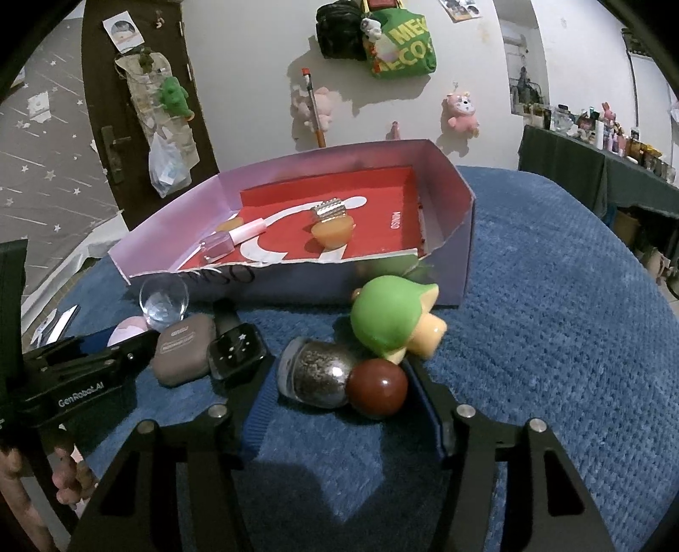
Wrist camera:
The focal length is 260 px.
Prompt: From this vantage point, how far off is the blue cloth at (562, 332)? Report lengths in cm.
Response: 11.3 centimeters

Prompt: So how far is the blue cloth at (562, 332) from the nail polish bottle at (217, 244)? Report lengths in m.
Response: 0.305 meters

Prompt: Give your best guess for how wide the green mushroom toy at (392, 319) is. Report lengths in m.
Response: 0.038 meters

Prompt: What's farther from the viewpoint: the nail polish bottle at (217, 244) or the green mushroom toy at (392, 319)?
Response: the nail polish bottle

